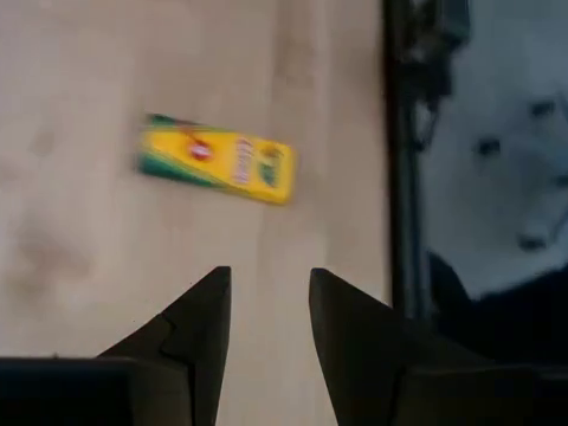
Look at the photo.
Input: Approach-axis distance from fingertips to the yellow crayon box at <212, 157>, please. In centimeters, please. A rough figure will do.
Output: 15 centimeters
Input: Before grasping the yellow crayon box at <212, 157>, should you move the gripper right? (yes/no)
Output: No
